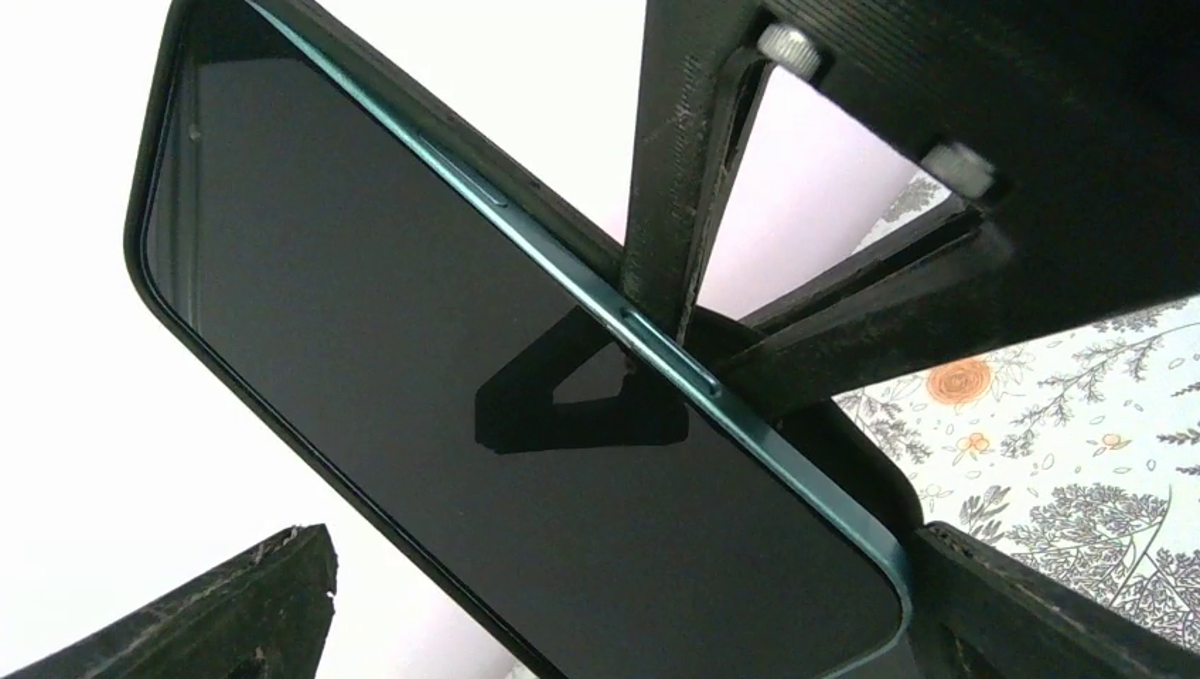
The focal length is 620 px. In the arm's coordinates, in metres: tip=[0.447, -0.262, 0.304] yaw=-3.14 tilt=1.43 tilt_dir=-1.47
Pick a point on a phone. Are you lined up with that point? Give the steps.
Phone: pixel (610, 509)
Where the gripper would land if lowered straight down: (683, 617)
Error right in the picture ≈ -0.001 m
Error up in the picture ≈ 0.011 m
Picture right, in the arm's axes = (cos(yaw), sin(yaw)) = (cos(-3.14), sin(-3.14)) = (-1.000, -0.002)
Picture up, in the arm's axes = (-sin(yaw), cos(yaw)) = (0.002, -1.000)
Move = error right × picture right + error up × picture up = -0.001 × (-1.000, -0.002) + 0.011 × (0.002, -1.000) = (0.001, -0.011) m
Goal = tip + move = (0.447, -0.262) + (0.001, -0.011) = (0.448, -0.273) m
Distance to move = √(0.001² + (-0.011)²) = 0.011 m
Lined up (within 0.02 m)? 0.011 < 0.02, so yes
